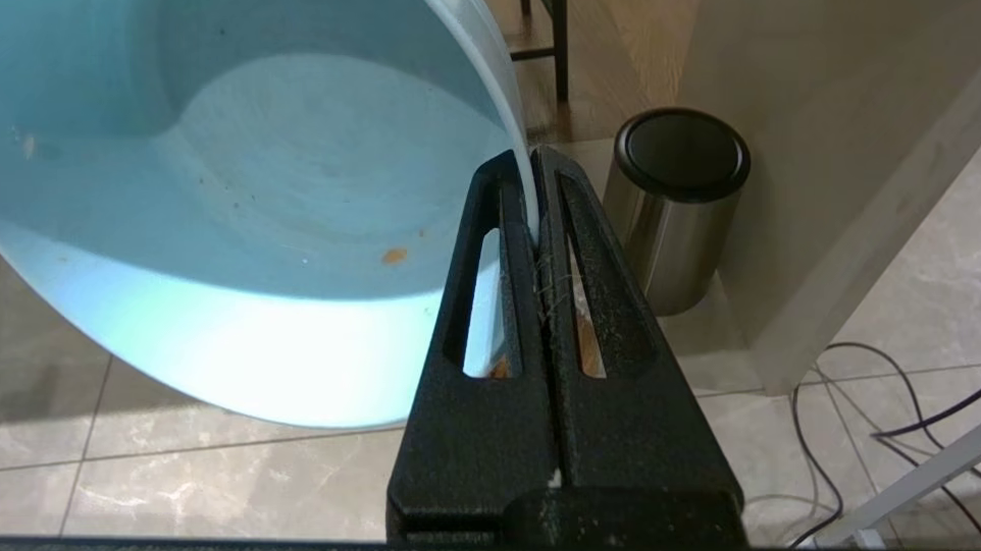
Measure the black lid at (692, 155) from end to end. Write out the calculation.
Actual size ≈ 19.8 cm
Endpoints: (615, 155), (749, 155)
Size in the image = 749 - 615 = 134 px
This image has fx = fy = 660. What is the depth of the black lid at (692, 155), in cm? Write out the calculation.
Depth = focal length * actual size / size in the image = 660 * 19.8 / 134 = 97.5 cm
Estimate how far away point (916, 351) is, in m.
1.092
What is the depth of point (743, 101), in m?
1.023
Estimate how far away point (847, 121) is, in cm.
77.5
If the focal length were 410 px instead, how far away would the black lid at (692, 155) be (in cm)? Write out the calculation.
Depth = focal length * actual size / size in the image = 410 * 19.8 / 134 = 60.6 cm
